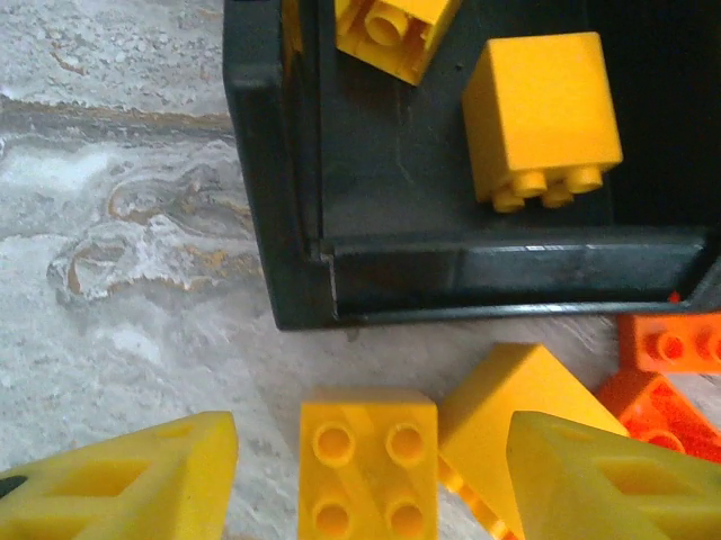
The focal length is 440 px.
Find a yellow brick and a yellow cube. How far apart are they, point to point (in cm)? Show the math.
Yellow brick: at (368, 439), depth ~ 9.9 cm
Yellow cube: at (391, 34), depth ~ 13.7 cm
Gap across the image ~ 11.2 cm
Depth gap = 13.7 - 9.9 = 3.8 cm
Total distance = sqrt(gap across the image**2 + depth gap**2) = sqrt(11.2**2 + 3.8**2) = 11.8 cm
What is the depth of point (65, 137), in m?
0.147
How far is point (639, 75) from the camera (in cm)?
13.4
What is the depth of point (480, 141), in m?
0.138
